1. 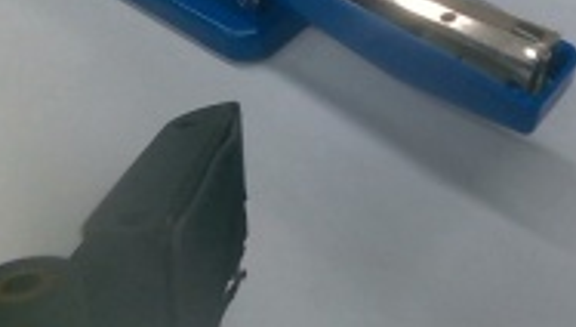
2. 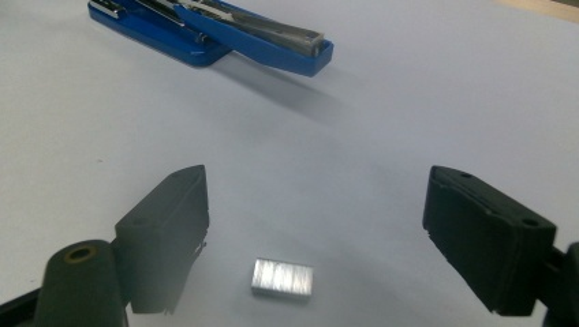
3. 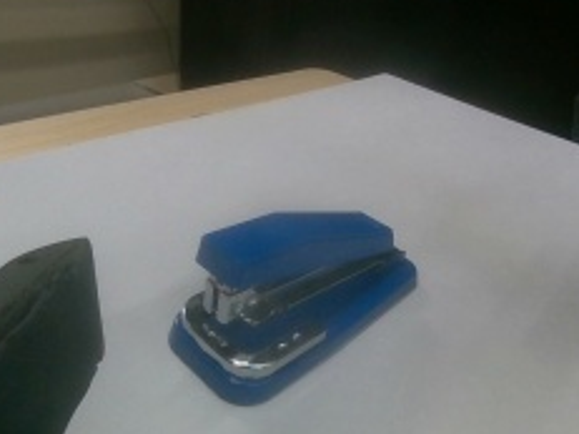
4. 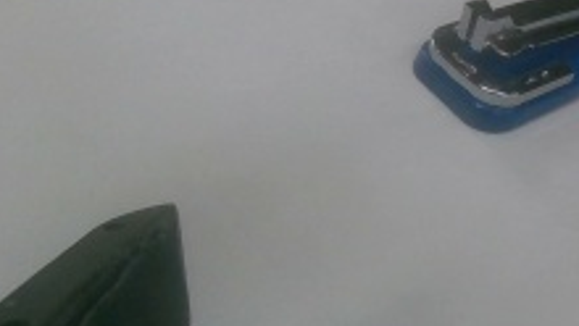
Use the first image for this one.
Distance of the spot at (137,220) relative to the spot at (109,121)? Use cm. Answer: 12.5 cm
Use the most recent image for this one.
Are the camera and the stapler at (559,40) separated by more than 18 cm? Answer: Yes
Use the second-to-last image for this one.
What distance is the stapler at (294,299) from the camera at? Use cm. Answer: 23.5 cm
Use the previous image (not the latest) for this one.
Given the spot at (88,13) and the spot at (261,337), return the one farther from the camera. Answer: The spot at (88,13)
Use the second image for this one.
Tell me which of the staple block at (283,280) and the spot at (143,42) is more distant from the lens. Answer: The spot at (143,42)
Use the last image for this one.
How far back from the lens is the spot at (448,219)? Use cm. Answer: 19.4 cm
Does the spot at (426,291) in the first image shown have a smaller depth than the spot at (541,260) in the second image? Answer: No
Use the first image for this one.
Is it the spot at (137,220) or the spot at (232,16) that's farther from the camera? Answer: The spot at (232,16)
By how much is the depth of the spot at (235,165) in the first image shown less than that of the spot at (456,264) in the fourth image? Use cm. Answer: 8.6 cm
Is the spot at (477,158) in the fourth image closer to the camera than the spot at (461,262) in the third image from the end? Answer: No
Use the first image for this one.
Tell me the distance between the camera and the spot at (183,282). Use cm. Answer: 7.6 cm
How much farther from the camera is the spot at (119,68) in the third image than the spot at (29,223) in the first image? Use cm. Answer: 150.1 cm
